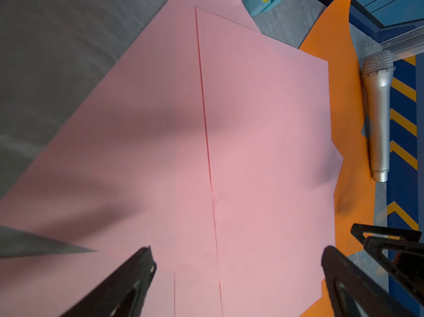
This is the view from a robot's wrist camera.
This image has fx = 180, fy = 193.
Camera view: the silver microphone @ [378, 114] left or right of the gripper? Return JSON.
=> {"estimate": "right"}
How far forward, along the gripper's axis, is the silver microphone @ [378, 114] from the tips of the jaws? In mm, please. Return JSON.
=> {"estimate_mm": 261}
